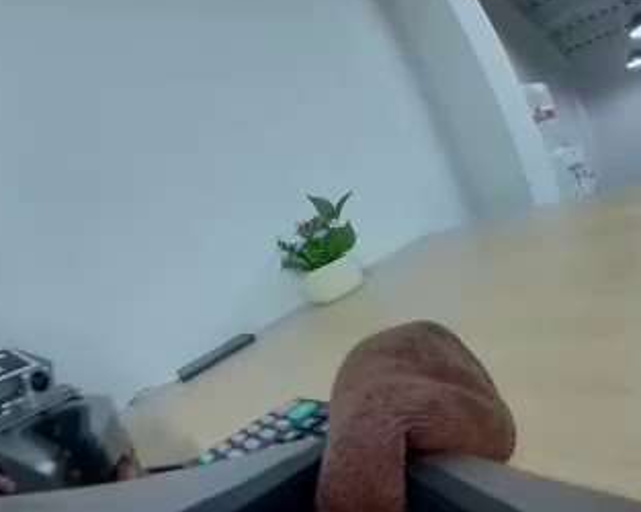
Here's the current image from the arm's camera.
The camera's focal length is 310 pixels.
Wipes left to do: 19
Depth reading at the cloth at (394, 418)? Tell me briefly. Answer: About 3.3 inches from the camera.
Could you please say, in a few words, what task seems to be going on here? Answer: Handling a brown cloth with a gripper
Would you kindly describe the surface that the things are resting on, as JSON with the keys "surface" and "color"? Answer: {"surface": "tabletop", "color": "light tan"}
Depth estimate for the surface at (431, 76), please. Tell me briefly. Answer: Its depth is about 50.2 inches.
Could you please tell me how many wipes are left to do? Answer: 19 wipes
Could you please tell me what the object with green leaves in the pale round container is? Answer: It is a small potted plant.
